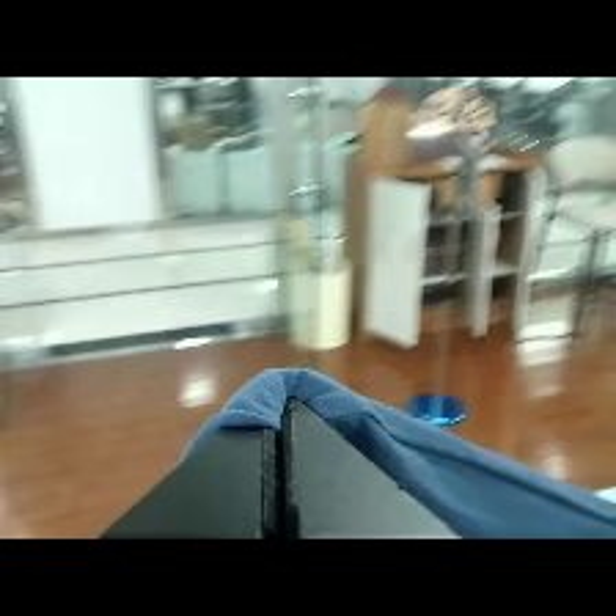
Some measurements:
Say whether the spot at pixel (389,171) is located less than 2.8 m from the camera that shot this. Yes.
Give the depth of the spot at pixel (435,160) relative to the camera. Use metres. 2.203 m.
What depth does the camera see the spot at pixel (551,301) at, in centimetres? 268.1 cm.
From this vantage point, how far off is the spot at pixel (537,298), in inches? 105.1 in.
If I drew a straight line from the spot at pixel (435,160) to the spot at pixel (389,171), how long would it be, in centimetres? 16.0 cm.
